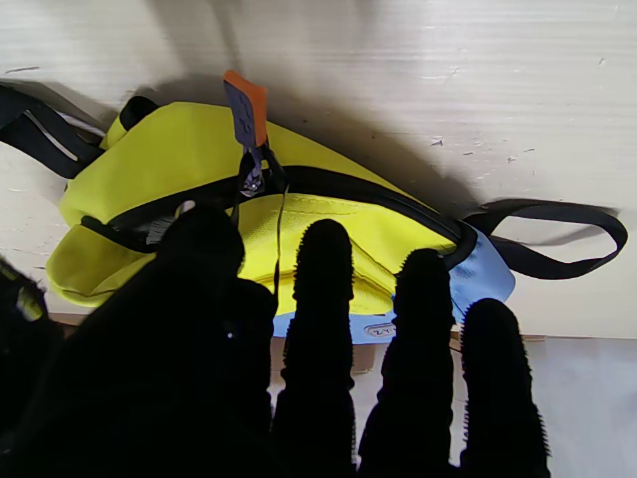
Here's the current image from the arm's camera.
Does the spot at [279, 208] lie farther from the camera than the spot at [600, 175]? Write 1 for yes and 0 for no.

0

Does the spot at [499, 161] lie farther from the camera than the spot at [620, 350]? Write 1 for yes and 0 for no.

0

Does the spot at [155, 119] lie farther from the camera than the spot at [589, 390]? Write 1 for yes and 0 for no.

0

